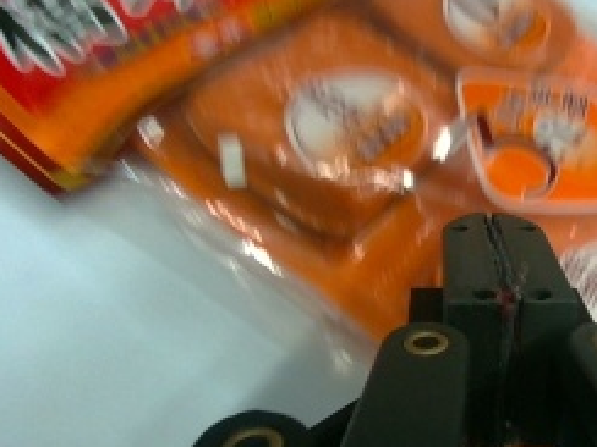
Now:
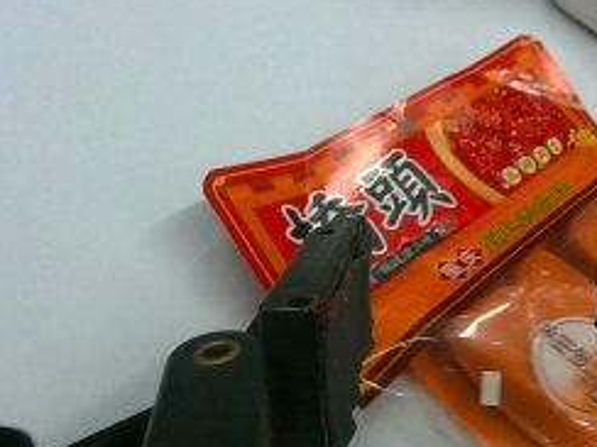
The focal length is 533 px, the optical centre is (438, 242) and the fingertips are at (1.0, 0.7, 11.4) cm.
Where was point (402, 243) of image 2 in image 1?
[150, 31]
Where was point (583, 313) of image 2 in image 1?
[368, 66]
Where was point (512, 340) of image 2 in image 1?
[266, 108]
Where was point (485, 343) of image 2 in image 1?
[230, 114]
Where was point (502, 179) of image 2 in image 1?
out of view
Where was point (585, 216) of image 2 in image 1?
out of view
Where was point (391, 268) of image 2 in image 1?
[131, 58]
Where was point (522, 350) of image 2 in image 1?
[276, 118]
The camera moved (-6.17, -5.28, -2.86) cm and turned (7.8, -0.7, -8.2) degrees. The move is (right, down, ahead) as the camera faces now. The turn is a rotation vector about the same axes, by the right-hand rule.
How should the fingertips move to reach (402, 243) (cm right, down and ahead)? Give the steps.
Match in image 1: (150, 31)
Lens distortion: small
Without the rotation = (150, 31) rotated by (-7.8, 0.7, 8.2) degrees = (198, 76)
Shift in x = 198 - 402 = -204 px
Pixels from centre = 198 - 438 = -240 px
Depth = (focal length × move right - pixels from centre × move ahead) / shift = (533 × (-6.17) - (-240) × (-2.86)) / (-204) = (-3288.61 - 686.4) / (-204) = -3975.01 / (-204) = 19.5 cm
Right of the camera = (x - centre x) × depth / focal length = (402 - 438) × 19.5 / 533 = -1.3 cm
Down from the camera = (y - centre y) × depth / focal length = (243 - 242) × 19.5 / 533 = 0.0 cm
Offset = (right, down, depth) - fingertips = (-1.3, 0.0, 19.5) - (1.0, 0.7, 11.4) = (-2.3, -0.7, 8.1) cm
Would closing now pinch that exact spot? no
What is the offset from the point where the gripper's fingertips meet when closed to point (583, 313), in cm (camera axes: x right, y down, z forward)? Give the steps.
Match in image 1: (368, 66)
Lens distortion: small
Without the rotation = (368, 66) rotated by (-7.8, 0.7, 8.2) degrees = (397, 136)
Shift in x = 397 - 583 = -186 px
Pixels from centre = 397 - 438 = -41 px
Depth = (focal length × move right - pixels from centre × move ahead) / shift = (533 × (-6.17) - (-41) × (-2.86)) / (-186) = (-3288.61 - 117.26) / (-186) = -3405.87 / (-186) = 18.3 cm
Right of the camera = (x - centre x) × depth / focal length = (583 - 438) × 18.3 / 533 = 5.0 cm
Down from the camera = (y - centre y) × depth / focal length = (313 - 242) × 18.3 / 533 = 2.4 cm
Offset = (right, down, depth) - fingertips = (5.0, 2.4, 18.3) - (1.0, 0.7, 11.4) = (4.0, 1.7, 6.9) cm
Would closing now pinch that exact spot? no
